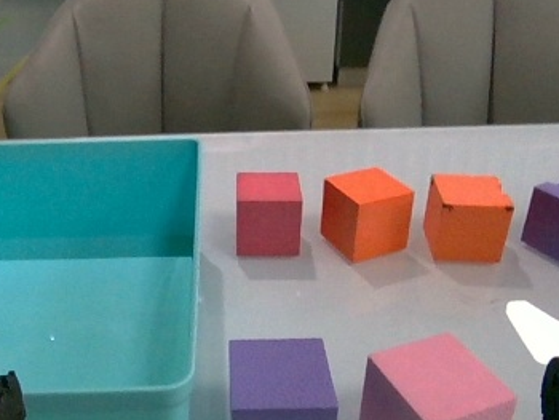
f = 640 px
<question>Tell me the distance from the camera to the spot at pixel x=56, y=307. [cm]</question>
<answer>51.6cm.</answer>
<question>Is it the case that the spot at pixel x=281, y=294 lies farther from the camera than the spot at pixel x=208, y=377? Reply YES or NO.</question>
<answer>YES.</answer>
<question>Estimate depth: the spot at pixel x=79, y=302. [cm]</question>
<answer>52.3cm.</answer>
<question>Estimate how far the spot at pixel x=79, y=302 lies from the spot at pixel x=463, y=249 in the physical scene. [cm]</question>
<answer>34.2cm.</answer>
